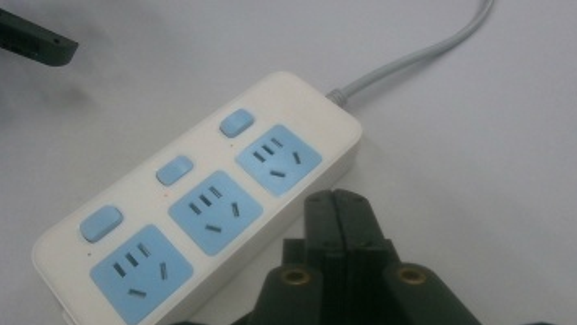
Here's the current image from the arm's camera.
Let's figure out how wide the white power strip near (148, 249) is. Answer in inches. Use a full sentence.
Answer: To fit around the white power strip near (148, 249), the fingers should spread 2.9 in.
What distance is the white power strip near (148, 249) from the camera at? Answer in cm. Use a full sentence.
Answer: Measured from the camera, the white power strip near (148, 249) is 16.0 cm away.
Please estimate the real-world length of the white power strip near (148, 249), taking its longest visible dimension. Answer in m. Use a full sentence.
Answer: The true length of the white power strip near (148, 249), not its pixel size, is 0.166 m.
